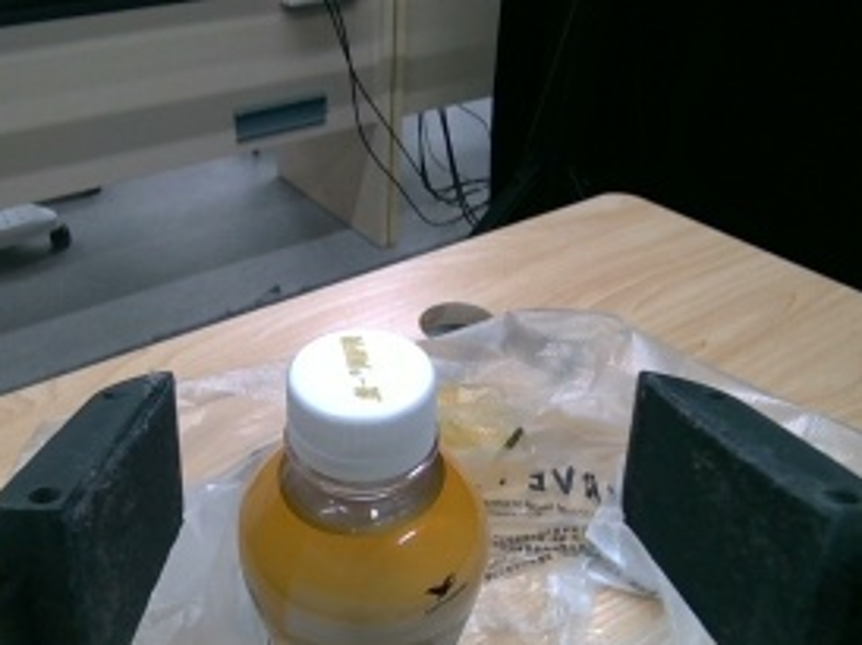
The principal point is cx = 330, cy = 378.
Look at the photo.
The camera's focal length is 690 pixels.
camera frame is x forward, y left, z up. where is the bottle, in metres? (0.139, -0.006, -0.029)
